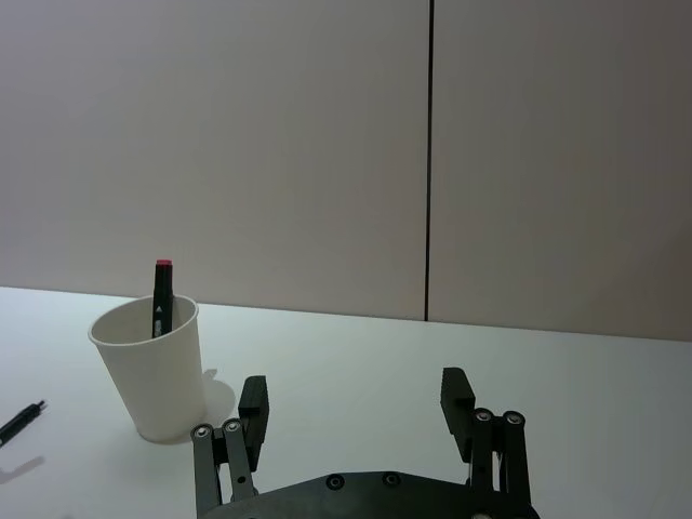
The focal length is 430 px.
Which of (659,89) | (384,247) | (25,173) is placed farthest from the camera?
(25,173)

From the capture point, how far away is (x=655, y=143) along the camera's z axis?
40.4 cm

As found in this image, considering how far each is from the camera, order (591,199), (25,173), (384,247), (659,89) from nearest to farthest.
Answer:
(659,89)
(591,199)
(384,247)
(25,173)

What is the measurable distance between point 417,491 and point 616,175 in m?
0.439

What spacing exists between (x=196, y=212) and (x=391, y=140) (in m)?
0.281

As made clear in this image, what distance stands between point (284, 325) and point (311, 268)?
84 mm

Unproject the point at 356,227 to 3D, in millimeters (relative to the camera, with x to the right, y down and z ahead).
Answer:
(16, -40, 528)

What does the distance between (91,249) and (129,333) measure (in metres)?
0.317

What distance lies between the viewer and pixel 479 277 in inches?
20.17

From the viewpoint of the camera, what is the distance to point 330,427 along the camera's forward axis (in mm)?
398

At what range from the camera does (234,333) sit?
55.5 centimetres

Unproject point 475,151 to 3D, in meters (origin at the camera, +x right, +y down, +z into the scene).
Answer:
(0.141, -0.116, 0.457)

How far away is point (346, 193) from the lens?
51.3 centimetres

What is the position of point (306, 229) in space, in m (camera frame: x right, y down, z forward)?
(-0.047, -0.039, 0.546)

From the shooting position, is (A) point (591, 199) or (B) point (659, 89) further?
(A) point (591, 199)

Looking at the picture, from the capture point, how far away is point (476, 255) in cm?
50.3

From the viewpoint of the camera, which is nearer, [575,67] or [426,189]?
[575,67]

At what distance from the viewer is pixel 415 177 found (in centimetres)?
48.5

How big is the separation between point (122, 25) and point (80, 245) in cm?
32.4

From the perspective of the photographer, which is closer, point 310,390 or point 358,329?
point 310,390

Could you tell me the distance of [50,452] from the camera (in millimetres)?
385

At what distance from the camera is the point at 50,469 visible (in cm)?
36.8

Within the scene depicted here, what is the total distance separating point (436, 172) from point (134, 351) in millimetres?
349
